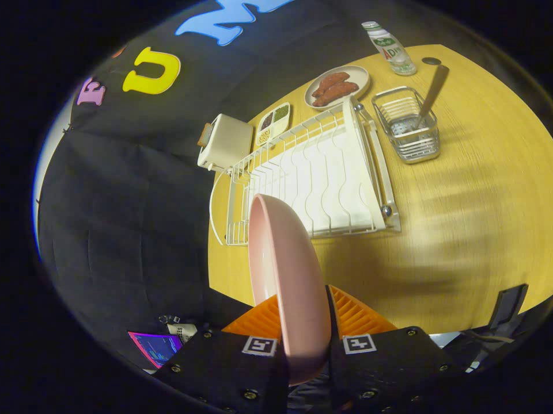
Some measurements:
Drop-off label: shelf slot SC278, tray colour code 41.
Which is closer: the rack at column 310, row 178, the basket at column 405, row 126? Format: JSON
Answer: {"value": "basket"}
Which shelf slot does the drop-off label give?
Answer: The label gives shelf slot SC278.
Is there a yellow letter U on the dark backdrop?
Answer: Yes, a yellow letter U is on the dark backdrop.
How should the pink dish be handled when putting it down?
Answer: Keep a firm grip and lower it gently.
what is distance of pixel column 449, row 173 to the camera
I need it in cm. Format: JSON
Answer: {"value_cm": 18.8}
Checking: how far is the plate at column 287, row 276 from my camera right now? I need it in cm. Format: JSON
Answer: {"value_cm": 8.6}
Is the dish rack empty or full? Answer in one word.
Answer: Empty
